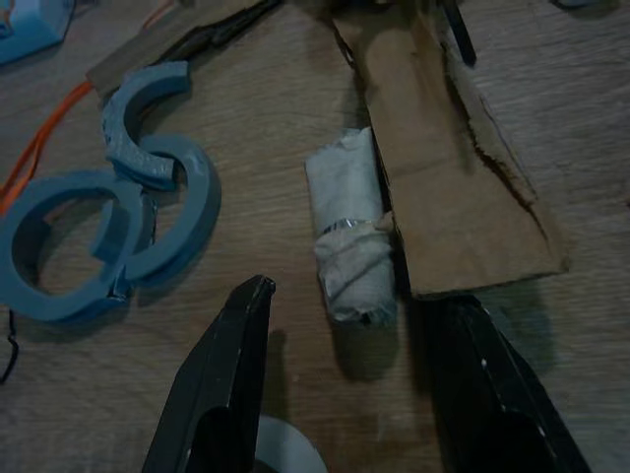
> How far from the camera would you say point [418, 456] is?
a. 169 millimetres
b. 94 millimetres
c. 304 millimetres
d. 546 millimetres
b
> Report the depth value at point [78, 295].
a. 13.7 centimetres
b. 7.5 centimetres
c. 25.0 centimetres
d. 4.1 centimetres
a
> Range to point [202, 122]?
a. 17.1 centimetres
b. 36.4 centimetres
a
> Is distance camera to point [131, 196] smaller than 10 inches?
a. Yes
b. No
a
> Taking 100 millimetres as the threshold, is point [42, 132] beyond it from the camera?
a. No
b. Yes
b
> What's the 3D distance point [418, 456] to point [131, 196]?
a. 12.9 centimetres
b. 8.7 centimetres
a
